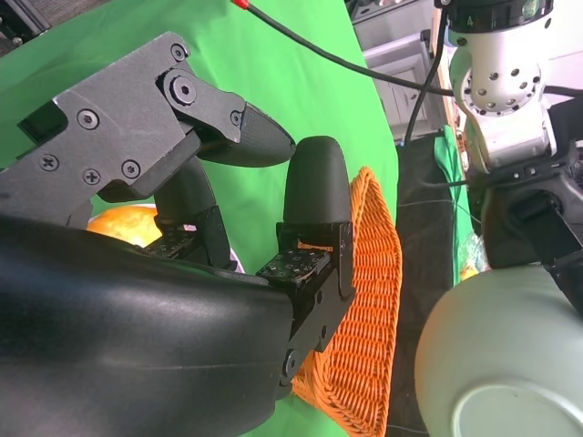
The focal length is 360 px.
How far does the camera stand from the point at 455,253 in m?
1.043

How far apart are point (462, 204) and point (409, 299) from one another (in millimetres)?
427

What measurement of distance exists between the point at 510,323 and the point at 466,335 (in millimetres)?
32

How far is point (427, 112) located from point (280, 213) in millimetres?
2046

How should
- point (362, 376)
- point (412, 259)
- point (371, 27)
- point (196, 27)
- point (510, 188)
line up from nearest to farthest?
point (510, 188) < point (196, 27) < point (362, 376) < point (412, 259) < point (371, 27)

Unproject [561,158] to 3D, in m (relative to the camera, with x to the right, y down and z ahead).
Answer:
(0.194, -0.043, 0.255)

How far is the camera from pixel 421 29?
81.91 inches

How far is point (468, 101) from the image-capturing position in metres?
0.261

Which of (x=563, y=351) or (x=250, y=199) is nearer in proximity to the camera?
(x=563, y=351)

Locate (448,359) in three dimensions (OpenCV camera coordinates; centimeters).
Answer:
(11.7, 10.8, 26.9)

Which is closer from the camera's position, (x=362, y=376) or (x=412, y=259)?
(x=362, y=376)

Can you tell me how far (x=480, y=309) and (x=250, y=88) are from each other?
31.8 cm

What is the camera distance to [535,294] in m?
0.254

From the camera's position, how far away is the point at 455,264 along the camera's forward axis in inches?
40.38

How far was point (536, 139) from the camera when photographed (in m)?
0.254

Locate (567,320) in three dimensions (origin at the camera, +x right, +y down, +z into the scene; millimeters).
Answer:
(180, 69, 232)

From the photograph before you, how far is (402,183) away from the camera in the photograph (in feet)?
4.102

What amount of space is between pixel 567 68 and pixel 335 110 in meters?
2.133

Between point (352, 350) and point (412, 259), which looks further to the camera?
point (412, 259)

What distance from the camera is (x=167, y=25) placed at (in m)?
0.309

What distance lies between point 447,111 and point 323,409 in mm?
2043

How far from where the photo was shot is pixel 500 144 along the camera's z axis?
0.263 metres

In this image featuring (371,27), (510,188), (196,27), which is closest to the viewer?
(510,188)
